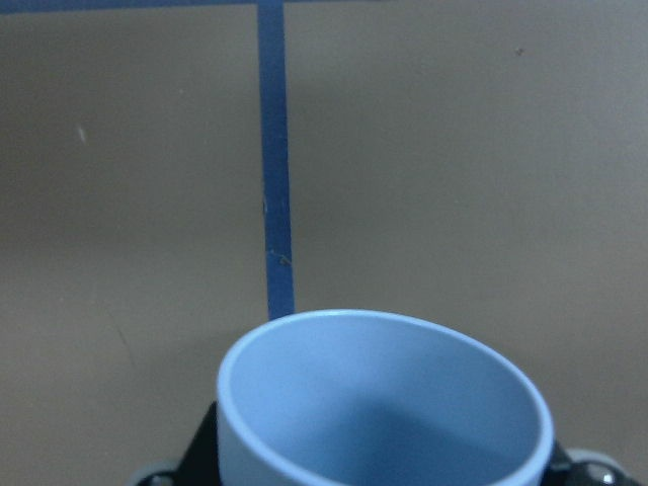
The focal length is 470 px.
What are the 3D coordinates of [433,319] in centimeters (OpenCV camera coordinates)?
(4.1, 2.8, 17.9)

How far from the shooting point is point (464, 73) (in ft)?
0.571

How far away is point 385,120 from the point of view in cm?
17.6

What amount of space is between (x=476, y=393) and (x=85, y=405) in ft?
0.483

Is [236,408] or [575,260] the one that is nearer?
[236,408]

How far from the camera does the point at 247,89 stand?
0.580 ft

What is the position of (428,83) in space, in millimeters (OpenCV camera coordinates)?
(38, -60, 175)

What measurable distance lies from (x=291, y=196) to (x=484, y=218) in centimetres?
7.3

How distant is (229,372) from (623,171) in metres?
0.158

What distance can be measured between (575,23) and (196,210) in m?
0.157

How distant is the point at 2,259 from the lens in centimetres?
18.2

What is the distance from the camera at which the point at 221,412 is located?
0.136 metres

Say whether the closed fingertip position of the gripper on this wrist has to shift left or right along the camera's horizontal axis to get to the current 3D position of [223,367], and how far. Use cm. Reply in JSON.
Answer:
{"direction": "left", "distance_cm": 4.8}

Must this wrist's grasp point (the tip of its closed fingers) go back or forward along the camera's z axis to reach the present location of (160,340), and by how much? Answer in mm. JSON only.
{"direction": "forward", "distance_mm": 22}

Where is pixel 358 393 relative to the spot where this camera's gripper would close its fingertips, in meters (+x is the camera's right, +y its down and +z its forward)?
(-0.002, -0.013, -0.018)

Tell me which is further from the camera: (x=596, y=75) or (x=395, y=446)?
(x=596, y=75)

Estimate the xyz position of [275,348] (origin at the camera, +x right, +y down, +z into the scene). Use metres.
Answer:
(-0.016, 0.034, 0.154)

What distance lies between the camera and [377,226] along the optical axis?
178 mm

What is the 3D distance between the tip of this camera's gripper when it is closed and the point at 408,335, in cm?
3.1

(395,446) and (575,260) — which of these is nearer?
(395,446)

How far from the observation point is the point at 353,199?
0.178m

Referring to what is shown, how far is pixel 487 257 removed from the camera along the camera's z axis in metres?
0.177

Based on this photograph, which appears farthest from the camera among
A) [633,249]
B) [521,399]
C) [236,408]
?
[633,249]

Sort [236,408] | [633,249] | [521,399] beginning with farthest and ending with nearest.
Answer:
1. [633,249]
2. [521,399]
3. [236,408]

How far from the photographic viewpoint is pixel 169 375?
18.3cm

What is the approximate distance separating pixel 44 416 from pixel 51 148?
0.105 metres

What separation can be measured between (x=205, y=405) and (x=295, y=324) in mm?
52
